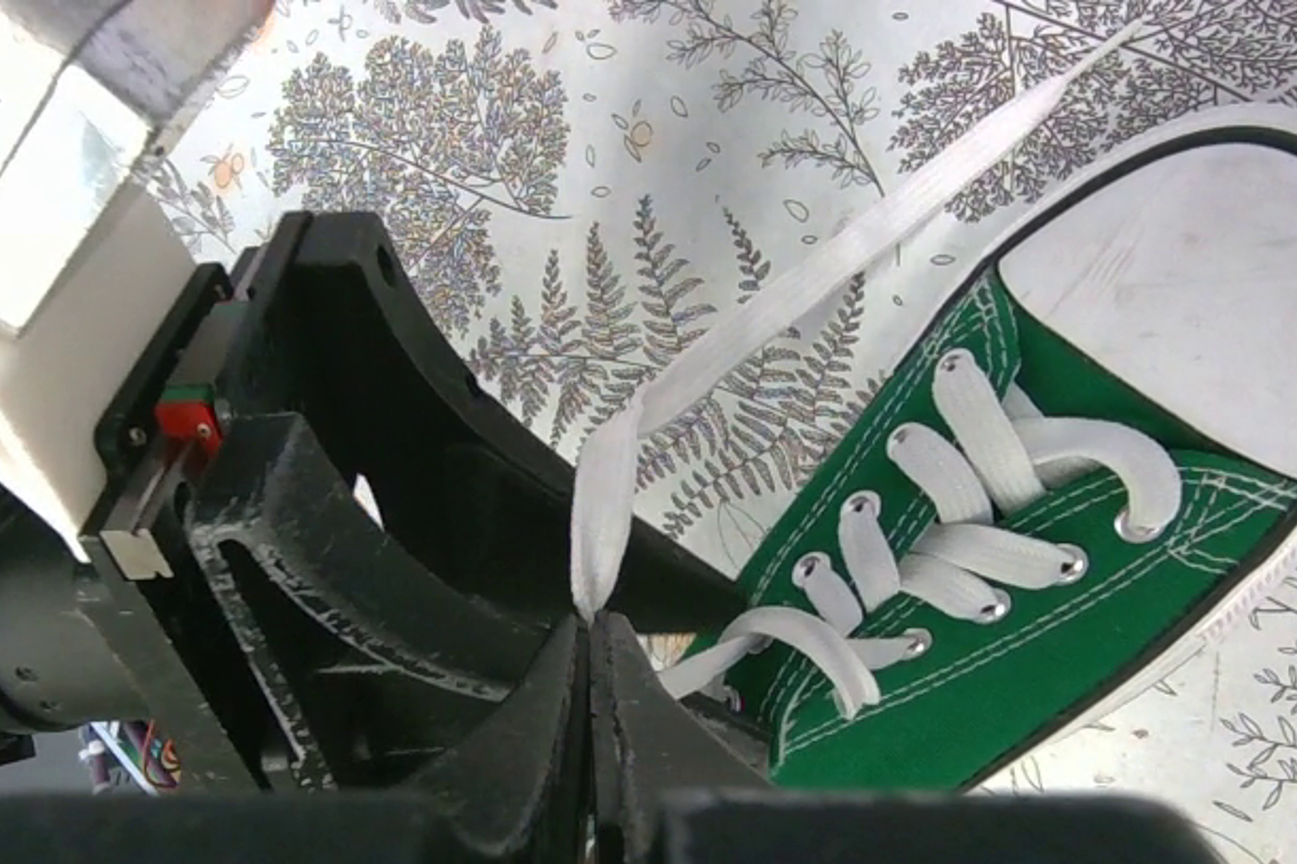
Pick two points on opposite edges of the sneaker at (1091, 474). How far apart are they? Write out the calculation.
Actual size: about 8.4 cm
Opposite edges: (917, 338), (1253, 600)
Apparent size = sqrt((1253 - 917)^2 + (600 - 338)^2) = 426 px
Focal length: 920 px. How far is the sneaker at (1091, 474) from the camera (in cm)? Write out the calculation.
Distance from the camera = focal length * actual size / apparent size = 920 * 8.4 / 426 = 18.1 cm
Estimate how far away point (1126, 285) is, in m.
0.18
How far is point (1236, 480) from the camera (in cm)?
17.0
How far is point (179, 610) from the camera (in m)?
0.13
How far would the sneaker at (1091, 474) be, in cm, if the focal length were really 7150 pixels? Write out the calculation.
Distance from the camera = focal length * actual size / apparent size = 7150 * 8.4 / 426 = 141.0 cm
